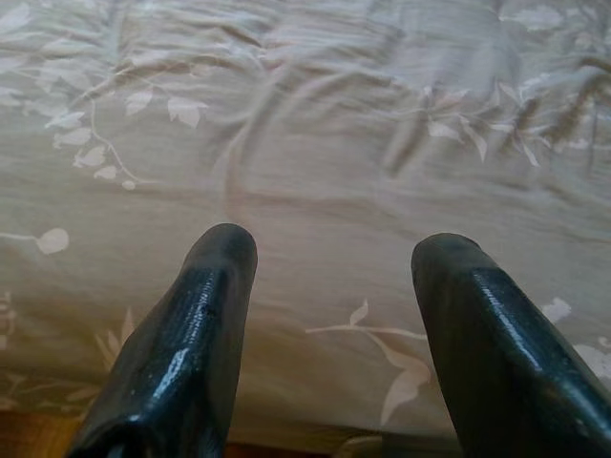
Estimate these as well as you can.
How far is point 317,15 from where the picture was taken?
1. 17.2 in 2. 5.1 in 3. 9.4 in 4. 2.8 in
1
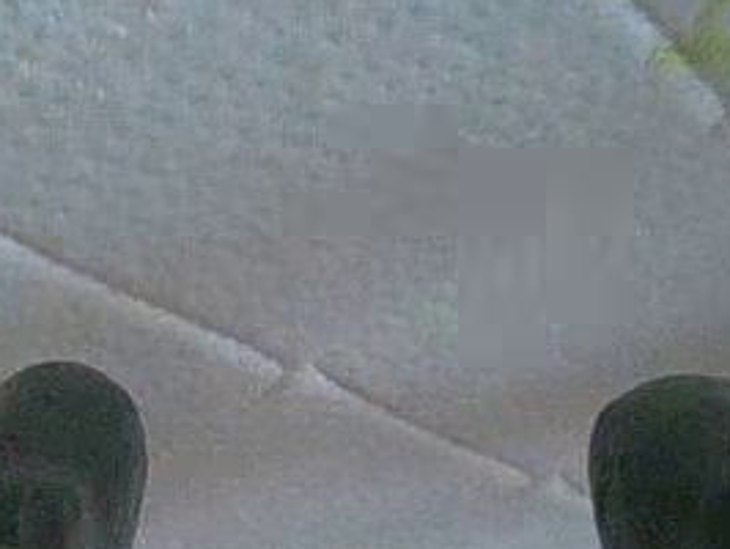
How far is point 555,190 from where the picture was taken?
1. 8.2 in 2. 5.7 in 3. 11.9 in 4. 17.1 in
1
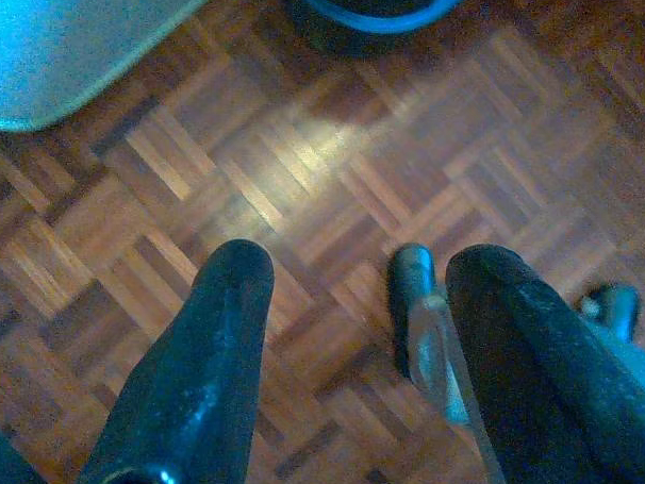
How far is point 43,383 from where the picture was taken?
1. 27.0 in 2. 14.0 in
1
